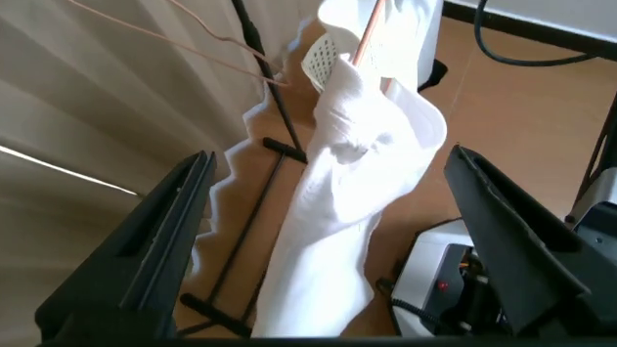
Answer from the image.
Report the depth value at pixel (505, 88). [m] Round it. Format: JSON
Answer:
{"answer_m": 1.4}
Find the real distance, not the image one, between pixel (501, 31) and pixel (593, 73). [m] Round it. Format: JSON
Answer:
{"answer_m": 0.4}
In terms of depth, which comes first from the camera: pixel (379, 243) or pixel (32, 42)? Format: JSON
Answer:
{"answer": "pixel (32, 42)"}
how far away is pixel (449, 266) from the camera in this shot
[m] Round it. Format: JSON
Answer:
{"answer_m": 1.0}
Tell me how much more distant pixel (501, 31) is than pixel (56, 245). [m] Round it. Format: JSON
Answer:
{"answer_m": 0.7}
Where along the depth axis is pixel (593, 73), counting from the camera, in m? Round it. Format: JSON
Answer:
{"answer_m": 1.3}
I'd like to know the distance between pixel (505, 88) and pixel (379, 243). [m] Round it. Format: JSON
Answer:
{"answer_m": 0.9}
